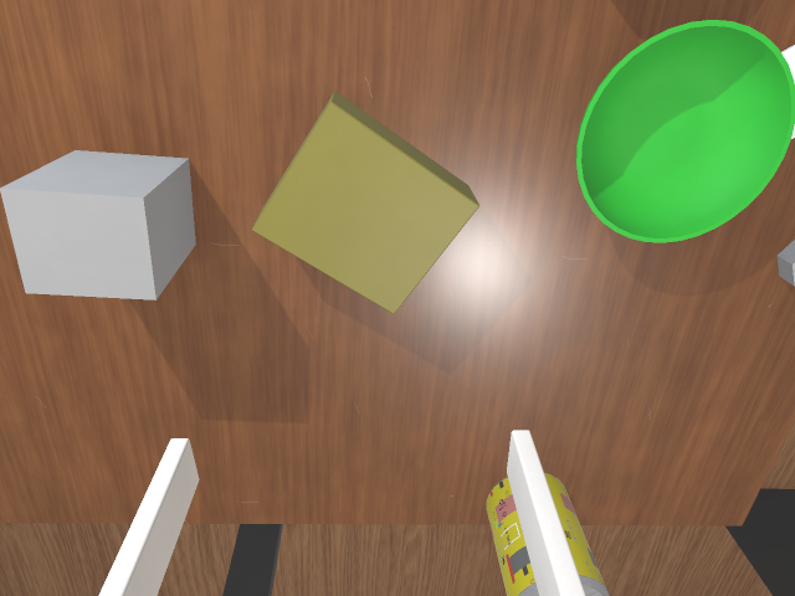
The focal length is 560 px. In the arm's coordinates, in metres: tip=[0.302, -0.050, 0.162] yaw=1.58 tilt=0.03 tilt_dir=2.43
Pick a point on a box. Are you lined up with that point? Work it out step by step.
Box: pixel (365, 206)
Spot straight below the gripper: (360, 220)
Error right in the picture ≈ 0.004 m
Error up in the picture ≈ 0.008 m
Picture right, in the arm's axes = (cos(yaw), sin(yaw)) = (cos(1.58), sin(1.58)) = (-0.009, 1.000)
Picture up, in the arm's axes = (-sin(yaw), cos(yaw)) = (-1.000, -0.009)
Move = error right × picture right + error up × picture up = 0.004 × (-0.009, 1.000) + 0.008 × (-1.000, -0.009) = (-0.008, 0.004) m
Goal = tip + move = (0.302, -0.050) + (-0.008, 0.004) = (0.294, -0.046) m
Length of the move = √((-0.008)² + 0.004²) = 0.009 m
Lined up (within 0.02 m)? 0.009 < 0.02, so yes
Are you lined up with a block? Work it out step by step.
Block: pixel (102, 224)
Spot straight below the gripper: (360, 220)
Error right in the picture ≈ -0.132 m
Error up in the picture ≈ 0.014 m
Picture right, in the arm's axes = (cos(yaw), sin(yaw)) = (cos(1.58), sin(1.58)) = (-0.009, 1.000)
Picture up, in the arm's axes = (-sin(yaw), cos(yaw)) = (-1.000, -0.009)
Move = error right × picture right + error up × picture up = -0.132 × (-0.009, 1.000) + 0.014 × (-1.000, -0.009) = (-0.013, -0.132) m
Goal = tip + move = (0.302, -0.050) + (-0.013, -0.132) = (0.289, -0.182) m
Length of the move = √((-0.013)² + (-0.132)²) = 0.133 m
Lined up (within 0.02 m)? 0.133 ≥ 0.02, so no
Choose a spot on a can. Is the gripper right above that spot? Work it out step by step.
Can: pixel (516, 546)
Spot straight below the gripper: (360, 220)
Error right in the picture ≈ 0.114 m
Error up in the picture ≈ -0.263 m
Picture right, in the arm's axes = (cos(yaw), sin(yaw)) = (cos(1.58), sin(1.58)) = (-0.009, 1.000)
Picture up, in the arm's axes = (-sin(yaw), cos(yaw)) = (-1.000, -0.009)
Move = error right × picture right + error up × picture up = 0.114 × (-0.009, 1.000) + (-0.263) × (-1.000, -0.009) = (0.262, 0.116) m
Goal = tip + move = (0.302, -0.050) + (0.262, 0.116) = (0.564, 0.066) m
Length of the move = √(0.262² + 0.116²) = 0.287 m
Lined up (within 0.02 m)? 0.287 ≥ 0.02, so no
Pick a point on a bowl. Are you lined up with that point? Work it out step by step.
Bowl: pixel (686, 130)
Spot straight below the gripper: (360, 220)
Error right in the picture ≈ 0.211 m
Error up in the picture ≈ 0.041 m
Picture right, in the arm's axes = (cos(yaw), sin(yaw)) = (cos(1.58), sin(1.58)) = (-0.009, 1.000)
Picture up, in the arm's axes = (-sin(yaw), cos(yaw)) = (-1.000, -0.009)
Move = error right × picture right + error up × picture up = 0.211 × (-0.009, 1.000) + 0.041 × (-1.000, -0.009) = (-0.043, 0.211) m
Goal = tip + move = (0.302, -0.050) + (-0.043, 0.211) = (0.259, 0.161) m
Length of the move = √((-0.043)² + 0.211²) = 0.215 m
Lined up (within 0.02 m)? 0.215 ≥ 0.02, so no
